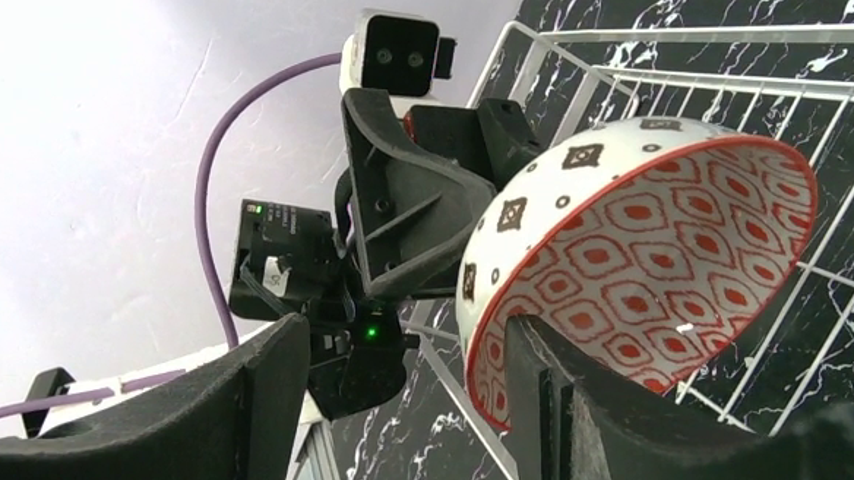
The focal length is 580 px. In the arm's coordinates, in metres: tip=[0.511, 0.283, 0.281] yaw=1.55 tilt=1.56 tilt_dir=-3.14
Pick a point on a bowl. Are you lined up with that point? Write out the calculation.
Bowl: pixel (650, 233)
Going straight down, the gripper lands at: (460, 338)
Offset right in the picture: about 0.020 m
Offset up in the picture: about 0.055 m
Picture right, in the arm's axes = (cos(yaw), sin(yaw)) = (cos(1.55), sin(1.55)) = (0.021, 1.000)
Picture up, in the arm's axes = (-sin(yaw), cos(yaw)) = (-1.000, 0.021)
Move = offset right * picture right + offset up * picture up = 0.020 * (0.021, 1.000) + 0.055 * (-1.000, 0.021) = (-0.055, 0.021) m
Goal = tip + move = (0.511, 0.283) + (-0.055, 0.021) = (0.456, 0.304) m
Distance to move = sqrt((-0.055)^2 + 0.021^2) = 0.059 m
Lined up (within 0.02 m)? 0.059 >= 0.02, so no
